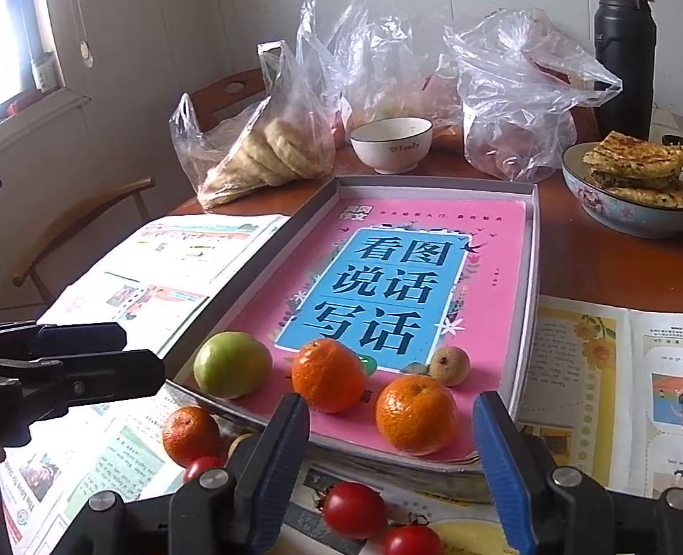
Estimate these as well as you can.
- Of the spot at pixel column 308, row 189 and the spot at pixel column 221, row 377, which one is farther from the camera? Tell me briefly.
- The spot at pixel column 308, row 189 is the farther one.
- What is the distance between the camera and the spot at pixel column 81, row 242? Measure in inches. Tell me briefly.
- The camera is 37.6 inches from the spot at pixel column 81, row 242.
- Which object has the greater depth, the spot at pixel column 535, row 0 or the spot at pixel column 88, row 524? Tell me briefly.
- My answer is the spot at pixel column 535, row 0.
- Guess how far the spot at pixel column 95, row 249 is from the lens. Measure in inches. Tell me briefly.
- Depth: 39.2 inches.
